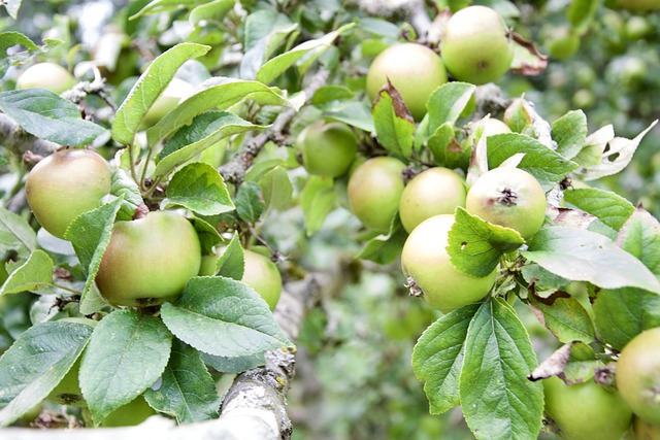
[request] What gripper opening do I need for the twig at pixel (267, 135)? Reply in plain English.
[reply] The twig at pixel (267, 135): about 14 millimeters.
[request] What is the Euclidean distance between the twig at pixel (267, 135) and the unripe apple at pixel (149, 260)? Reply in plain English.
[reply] It comes to 204 millimeters.
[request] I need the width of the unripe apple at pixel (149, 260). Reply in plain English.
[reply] It's about 67 millimeters across.
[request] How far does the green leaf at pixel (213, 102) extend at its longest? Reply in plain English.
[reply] Roughly 85 millimeters at its longest.
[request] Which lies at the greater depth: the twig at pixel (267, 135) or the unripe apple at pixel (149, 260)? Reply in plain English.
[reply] I think the twig.
